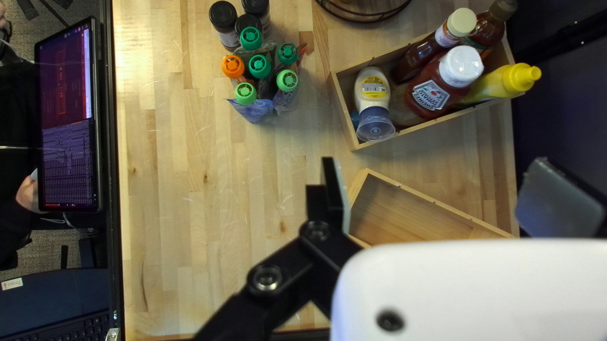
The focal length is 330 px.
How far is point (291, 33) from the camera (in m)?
0.643
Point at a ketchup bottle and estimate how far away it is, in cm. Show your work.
Location: (437, 89)
Opposite edges: (427, 64), (462, 98)
Apparent size = √((462 - 427)² + (98 - 64)²) = 49 px
Actual size ≈ 7.2 cm
Distance = focal length × actual size / apparent size = 330 × 7.2 / 49 = 48.5 cm
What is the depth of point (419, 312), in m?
0.065
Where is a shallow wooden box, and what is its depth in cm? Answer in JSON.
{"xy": [342, 76], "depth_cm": 60.7}
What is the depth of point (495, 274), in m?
0.072
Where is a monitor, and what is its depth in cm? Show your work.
Location: (68, 170)
Opposite edges: (65, 28), (69, 211)
Apparent size = √((69 - 65)² + (211 - 28)²) = 183 px
Actual size ≈ 35.9 cm
Distance = focal length × actual size / apparent size = 330 × 35.9 / 183 = 64.7 cm
